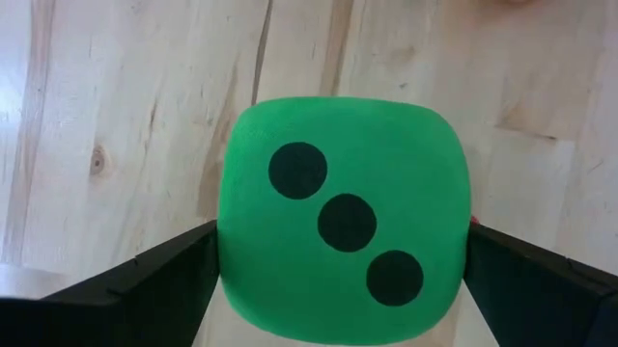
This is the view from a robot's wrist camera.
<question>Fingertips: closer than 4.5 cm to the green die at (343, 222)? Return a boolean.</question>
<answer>true</answer>
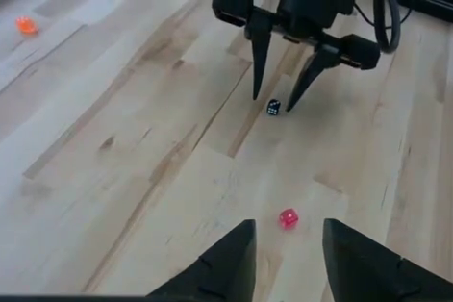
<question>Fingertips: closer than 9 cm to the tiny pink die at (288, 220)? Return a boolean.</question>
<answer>false</answer>
